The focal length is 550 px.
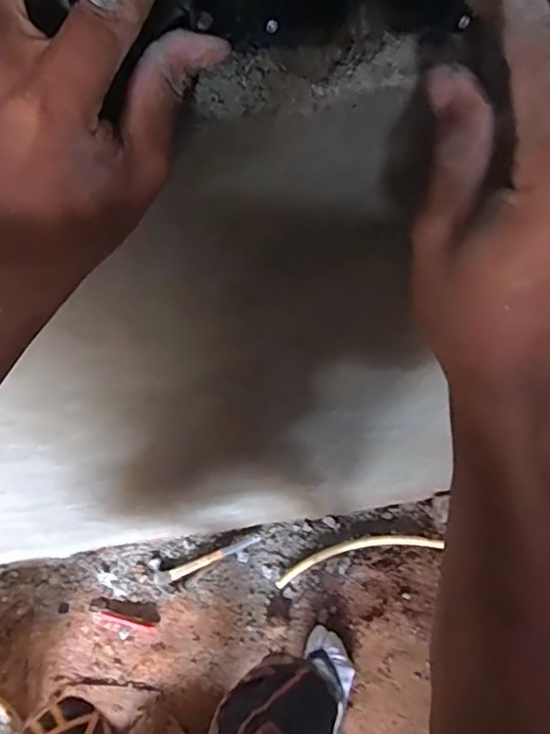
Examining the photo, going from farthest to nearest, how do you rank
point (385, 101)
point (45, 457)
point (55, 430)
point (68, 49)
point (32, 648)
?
point (32, 648), point (45, 457), point (55, 430), point (385, 101), point (68, 49)

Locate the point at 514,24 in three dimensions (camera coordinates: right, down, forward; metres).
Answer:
(0.081, -0.116, 0.188)

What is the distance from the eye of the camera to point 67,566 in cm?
129.8

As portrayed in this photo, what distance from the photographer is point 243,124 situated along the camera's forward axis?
26.7 centimetres

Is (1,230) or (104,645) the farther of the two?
(104,645)

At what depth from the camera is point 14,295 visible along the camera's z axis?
0.793 feet

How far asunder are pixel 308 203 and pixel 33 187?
0.155 meters

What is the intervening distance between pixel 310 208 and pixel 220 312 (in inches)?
4.90

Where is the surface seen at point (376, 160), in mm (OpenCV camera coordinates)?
(54, -110, 294)

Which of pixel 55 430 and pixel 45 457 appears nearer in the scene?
pixel 55 430

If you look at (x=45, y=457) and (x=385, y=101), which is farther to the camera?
(x=45, y=457)

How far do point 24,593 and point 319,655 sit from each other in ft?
2.256

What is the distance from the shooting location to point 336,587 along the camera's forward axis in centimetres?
127.5

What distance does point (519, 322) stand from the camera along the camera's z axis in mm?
211

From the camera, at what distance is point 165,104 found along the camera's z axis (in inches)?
9.19

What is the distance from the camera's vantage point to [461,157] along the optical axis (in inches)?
8.67

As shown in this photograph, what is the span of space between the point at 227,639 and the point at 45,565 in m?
0.459

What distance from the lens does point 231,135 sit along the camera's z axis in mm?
271

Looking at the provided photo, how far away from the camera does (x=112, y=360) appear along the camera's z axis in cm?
46.3

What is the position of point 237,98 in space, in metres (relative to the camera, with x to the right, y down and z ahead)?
(-0.018, -0.126, 0.259)

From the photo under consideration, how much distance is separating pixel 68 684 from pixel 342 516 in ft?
2.349

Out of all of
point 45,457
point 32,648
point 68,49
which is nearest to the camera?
point 68,49

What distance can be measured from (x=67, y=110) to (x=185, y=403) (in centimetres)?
40.5
